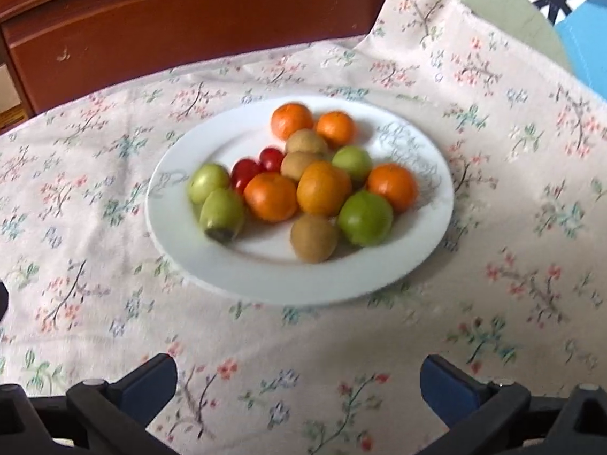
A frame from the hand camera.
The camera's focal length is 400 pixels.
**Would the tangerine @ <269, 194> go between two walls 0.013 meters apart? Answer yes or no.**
No.

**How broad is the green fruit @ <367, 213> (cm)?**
2.9

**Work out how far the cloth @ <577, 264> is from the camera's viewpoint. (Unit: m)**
0.213

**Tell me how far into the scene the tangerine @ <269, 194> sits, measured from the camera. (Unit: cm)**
22.7

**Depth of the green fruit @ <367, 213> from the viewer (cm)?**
21.1

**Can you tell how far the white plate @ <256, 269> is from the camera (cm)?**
21.6

